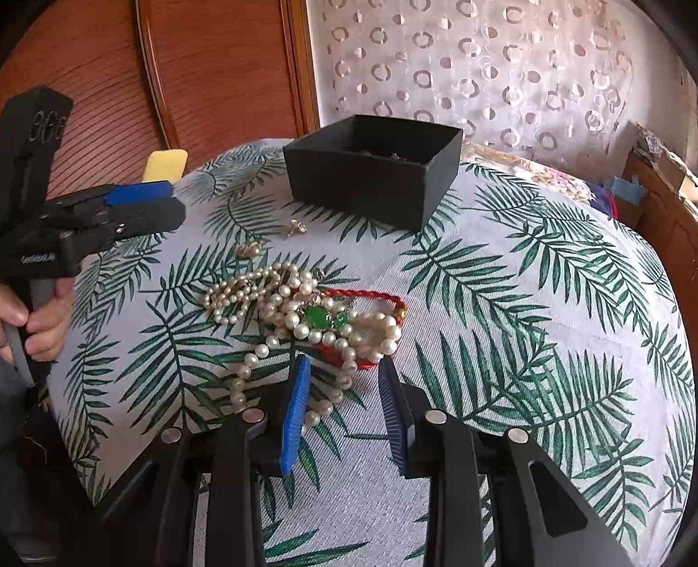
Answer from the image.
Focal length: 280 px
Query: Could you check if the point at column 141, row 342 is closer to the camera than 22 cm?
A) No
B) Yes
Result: B)
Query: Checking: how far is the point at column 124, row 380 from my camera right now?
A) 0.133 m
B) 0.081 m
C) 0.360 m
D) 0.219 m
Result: A)
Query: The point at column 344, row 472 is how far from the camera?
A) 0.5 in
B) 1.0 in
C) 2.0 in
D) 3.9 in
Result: D)
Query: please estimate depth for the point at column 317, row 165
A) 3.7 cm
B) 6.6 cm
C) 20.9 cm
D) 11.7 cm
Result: C)
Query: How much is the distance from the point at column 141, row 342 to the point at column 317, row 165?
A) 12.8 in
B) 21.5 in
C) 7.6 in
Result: C)
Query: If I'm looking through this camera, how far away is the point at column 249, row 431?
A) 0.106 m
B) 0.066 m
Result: B)
